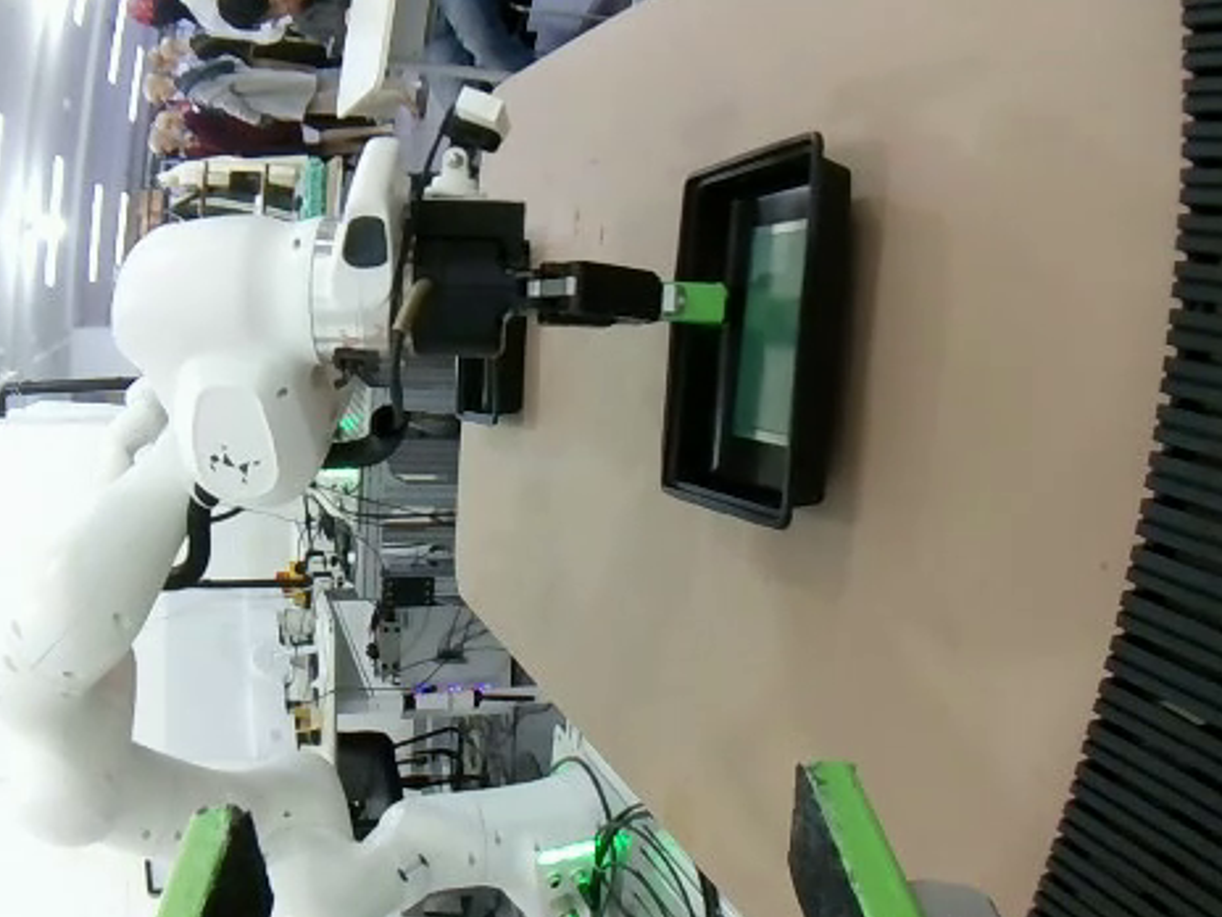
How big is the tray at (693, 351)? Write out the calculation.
True span ~ 19.7 cm
Opposite edges: (738, 513), (777, 144)
Apparent span = sqrt((777 - 738)**2 + (513 - 144)**2) = 371 px
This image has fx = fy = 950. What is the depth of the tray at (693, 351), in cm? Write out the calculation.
Distance from the camera = focal length * true span / apparent span = 950 * 19.7 / 371 = 50.4 cm
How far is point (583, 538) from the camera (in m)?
0.781
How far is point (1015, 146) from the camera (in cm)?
34.0
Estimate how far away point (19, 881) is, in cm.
360.0
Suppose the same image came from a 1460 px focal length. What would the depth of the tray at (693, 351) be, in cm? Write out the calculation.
Distance from the camera = focal length * true span / apparent span = 1460 * 19.7 / 371 = 77.5 cm
